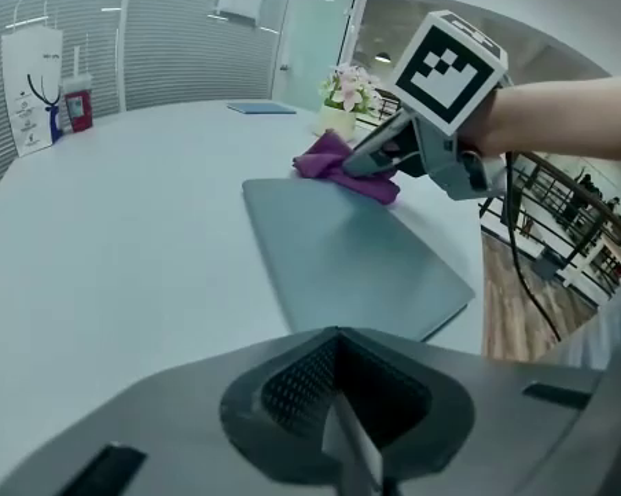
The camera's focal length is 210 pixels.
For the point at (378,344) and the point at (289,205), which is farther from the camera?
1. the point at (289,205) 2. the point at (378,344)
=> 1. the point at (289,205)
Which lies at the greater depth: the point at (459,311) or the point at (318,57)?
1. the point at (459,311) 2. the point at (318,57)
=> 2. the point at (318,57)
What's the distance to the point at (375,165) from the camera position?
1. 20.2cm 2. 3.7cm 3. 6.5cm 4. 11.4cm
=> 1. 20.2cm
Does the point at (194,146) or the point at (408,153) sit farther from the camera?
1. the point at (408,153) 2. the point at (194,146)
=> 2. the point at (194,146)
